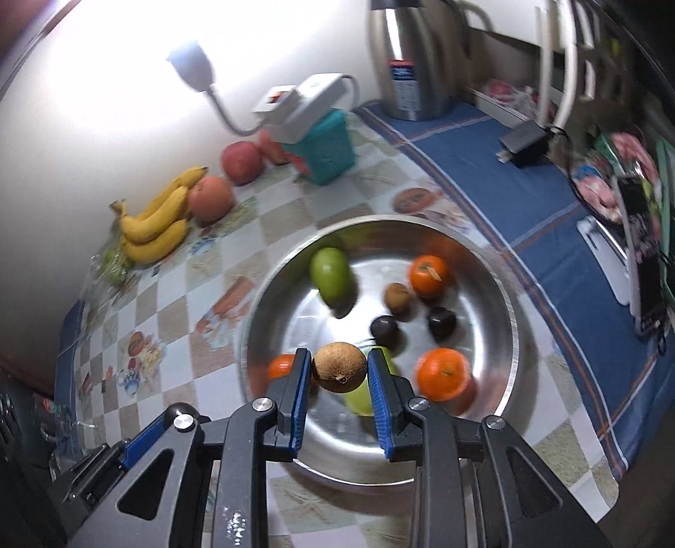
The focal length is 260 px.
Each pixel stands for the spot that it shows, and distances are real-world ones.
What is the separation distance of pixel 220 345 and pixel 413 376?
20.4 centimetres

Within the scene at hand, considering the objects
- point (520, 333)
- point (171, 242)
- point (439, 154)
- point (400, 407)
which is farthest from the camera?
point (171, 242)

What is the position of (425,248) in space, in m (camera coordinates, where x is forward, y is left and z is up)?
(0.227, -0.083, 0.038)

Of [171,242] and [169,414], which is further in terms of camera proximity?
[171,242]

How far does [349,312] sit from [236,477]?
19.7 centimetres

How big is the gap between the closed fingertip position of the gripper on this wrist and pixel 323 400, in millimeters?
99

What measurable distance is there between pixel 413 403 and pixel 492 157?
1.165 ft

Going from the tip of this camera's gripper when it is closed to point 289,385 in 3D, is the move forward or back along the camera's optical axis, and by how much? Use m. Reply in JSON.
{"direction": "back", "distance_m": 0.039}

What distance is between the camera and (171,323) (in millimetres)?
302

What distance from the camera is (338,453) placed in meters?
0.177

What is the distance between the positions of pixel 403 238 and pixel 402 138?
0.703 feet

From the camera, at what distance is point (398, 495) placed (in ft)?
0.500

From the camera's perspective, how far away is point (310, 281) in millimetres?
256

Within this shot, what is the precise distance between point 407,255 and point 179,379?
11.63 inches

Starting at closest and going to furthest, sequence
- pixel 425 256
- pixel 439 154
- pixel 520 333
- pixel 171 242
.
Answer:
pixel 520 333 < pixel 425 256 < pixel 439 154 < pixel 171 242

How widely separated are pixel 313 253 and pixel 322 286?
0.140 feet

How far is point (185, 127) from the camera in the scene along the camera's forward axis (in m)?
0.341

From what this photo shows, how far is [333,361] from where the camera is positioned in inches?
4.55

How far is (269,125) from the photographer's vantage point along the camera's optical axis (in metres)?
0.241

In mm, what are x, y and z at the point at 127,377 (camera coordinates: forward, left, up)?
(288, 324, -136)

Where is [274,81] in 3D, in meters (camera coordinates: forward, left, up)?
(0.336, 0.109, 0.368)

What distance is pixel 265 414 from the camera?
7.3cm

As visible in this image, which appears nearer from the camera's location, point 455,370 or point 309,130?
point 455,370

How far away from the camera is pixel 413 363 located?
0.662 feet

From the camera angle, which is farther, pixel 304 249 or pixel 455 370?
pixel 304 249

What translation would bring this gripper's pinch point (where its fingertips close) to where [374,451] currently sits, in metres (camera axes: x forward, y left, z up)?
(0.046, -0.029, -0.092)

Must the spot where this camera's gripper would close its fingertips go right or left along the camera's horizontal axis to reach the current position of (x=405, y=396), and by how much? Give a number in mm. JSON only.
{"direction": "right", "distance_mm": 24}
